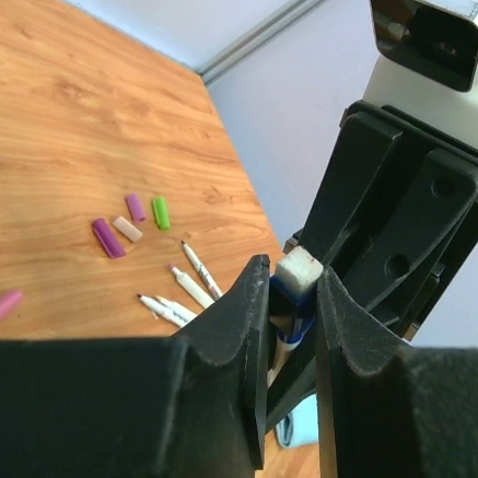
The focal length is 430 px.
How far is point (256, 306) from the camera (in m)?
0.100
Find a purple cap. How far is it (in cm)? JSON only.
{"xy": [113, 248], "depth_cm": 40.1}
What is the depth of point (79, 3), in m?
0.591
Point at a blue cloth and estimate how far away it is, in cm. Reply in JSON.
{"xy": [298, 429], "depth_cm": 49.7}
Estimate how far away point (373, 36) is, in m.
0.778
